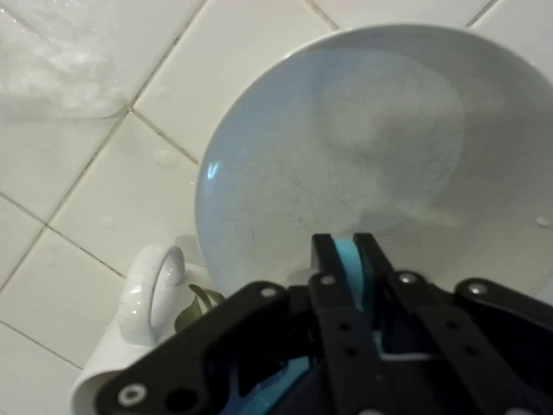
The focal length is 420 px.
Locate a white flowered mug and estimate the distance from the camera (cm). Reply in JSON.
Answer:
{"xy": [138, 305], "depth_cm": 22.2}

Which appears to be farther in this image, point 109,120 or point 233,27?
point 109,120

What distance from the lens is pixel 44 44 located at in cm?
24.0

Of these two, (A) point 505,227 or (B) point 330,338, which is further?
(A) point 505,227

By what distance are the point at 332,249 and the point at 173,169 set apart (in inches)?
5.98

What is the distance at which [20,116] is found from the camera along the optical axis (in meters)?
0.26

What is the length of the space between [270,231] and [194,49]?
0.391 feet

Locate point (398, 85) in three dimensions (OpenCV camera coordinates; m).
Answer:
(0.064, -0.065, 0.225)

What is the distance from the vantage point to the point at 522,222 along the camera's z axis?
0.820 feet

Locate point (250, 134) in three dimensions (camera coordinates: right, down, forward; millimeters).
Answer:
(-15, -42, 239)

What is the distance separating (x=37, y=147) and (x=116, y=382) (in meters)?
0.23

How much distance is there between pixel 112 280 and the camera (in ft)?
1.03

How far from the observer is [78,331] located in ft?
1.12

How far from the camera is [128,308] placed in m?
0.22

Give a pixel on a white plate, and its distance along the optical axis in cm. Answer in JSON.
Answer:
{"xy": [391, 127], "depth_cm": 24.0}

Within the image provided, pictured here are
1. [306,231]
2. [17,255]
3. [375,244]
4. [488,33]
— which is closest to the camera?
[375,244]

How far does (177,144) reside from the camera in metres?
0.26

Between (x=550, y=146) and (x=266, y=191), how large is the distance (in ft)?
0.51

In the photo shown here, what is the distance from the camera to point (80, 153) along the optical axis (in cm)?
27.0
